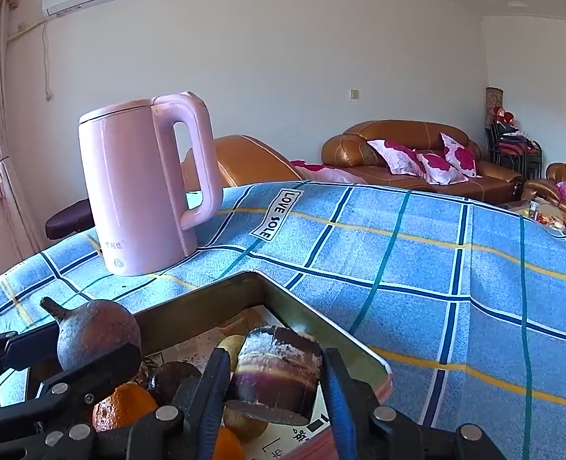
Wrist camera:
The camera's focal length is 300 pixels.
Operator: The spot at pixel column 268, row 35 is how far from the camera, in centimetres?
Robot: Approximately 205.3 cm.
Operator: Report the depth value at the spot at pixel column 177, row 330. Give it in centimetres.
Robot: Approximately 21.5 cm.
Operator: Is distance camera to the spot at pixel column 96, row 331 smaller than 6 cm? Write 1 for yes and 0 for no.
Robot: 0
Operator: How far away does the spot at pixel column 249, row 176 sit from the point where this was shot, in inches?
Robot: Approximately 43.3 in.
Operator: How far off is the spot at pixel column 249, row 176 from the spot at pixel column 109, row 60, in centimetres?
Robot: Approximately 164.3 cm.
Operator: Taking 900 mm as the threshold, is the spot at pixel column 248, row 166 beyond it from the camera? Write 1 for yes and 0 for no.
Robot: 1
